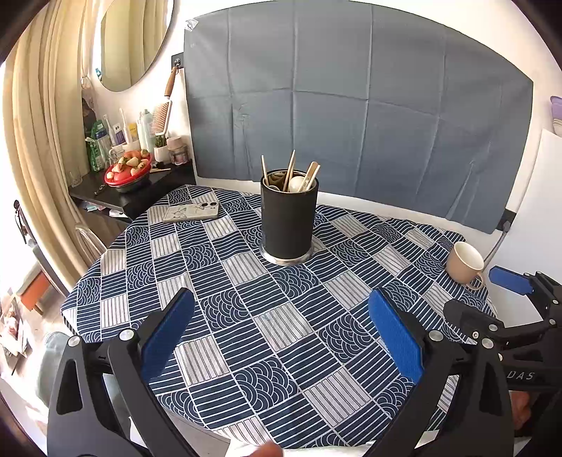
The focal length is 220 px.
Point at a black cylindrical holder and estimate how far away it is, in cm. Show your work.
Position in the image: (289, 217)
Edges: (261, 221), (313, 222)
Span in the image = sqrt((313 - 261)^2 + (222 - 221)^2) = 52 px
True span ≈ 9.7 cm
Depth = focal length * true span / span in the image = 220 * 9.7 / 52 = 41.0 cm
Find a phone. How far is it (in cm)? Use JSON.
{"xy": [191, 212], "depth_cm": 56.8}
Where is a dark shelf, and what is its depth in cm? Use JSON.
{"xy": [115, 192], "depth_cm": 56.4}
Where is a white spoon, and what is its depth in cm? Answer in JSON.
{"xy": [297, 182], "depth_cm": 41.3}
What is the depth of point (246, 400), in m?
0.23
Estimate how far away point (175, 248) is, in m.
0.47
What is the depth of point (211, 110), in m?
0.61
